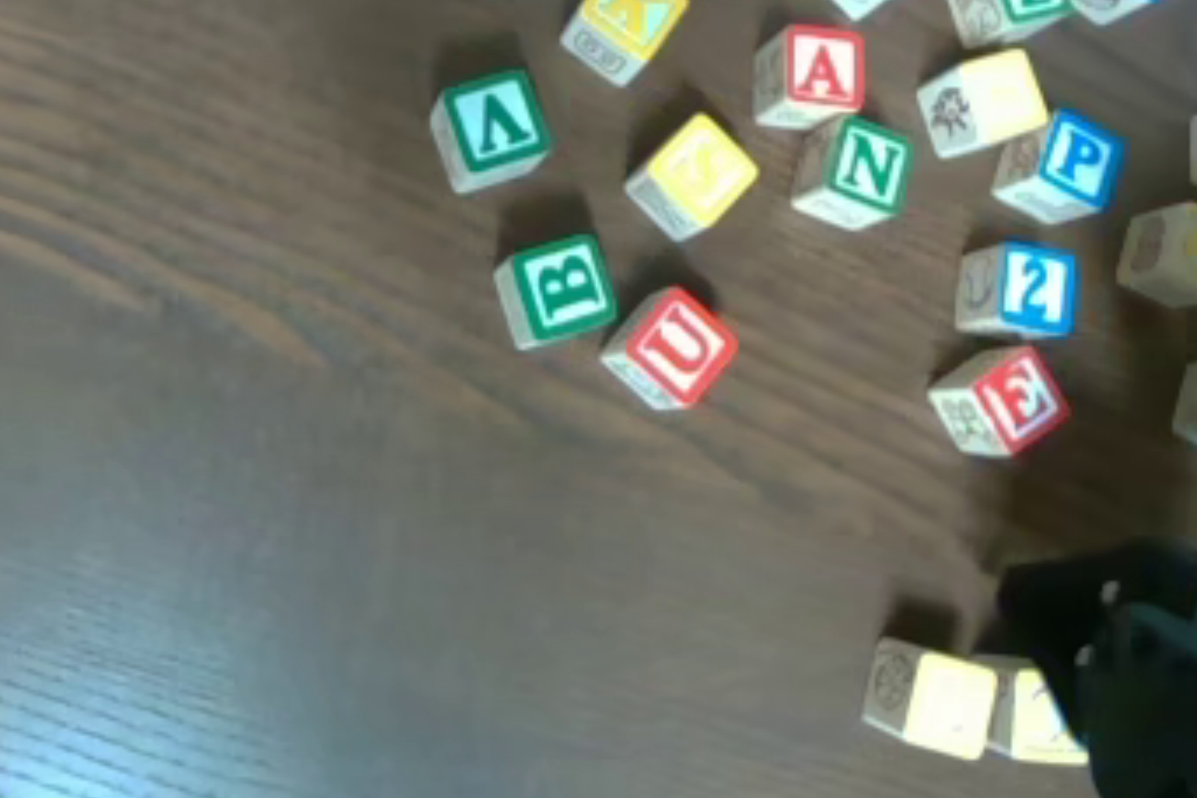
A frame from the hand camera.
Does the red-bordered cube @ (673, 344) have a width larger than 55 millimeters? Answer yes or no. no
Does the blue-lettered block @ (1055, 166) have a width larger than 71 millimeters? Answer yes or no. no
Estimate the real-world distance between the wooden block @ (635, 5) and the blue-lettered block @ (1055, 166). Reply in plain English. Best guess: 169 millimeters.
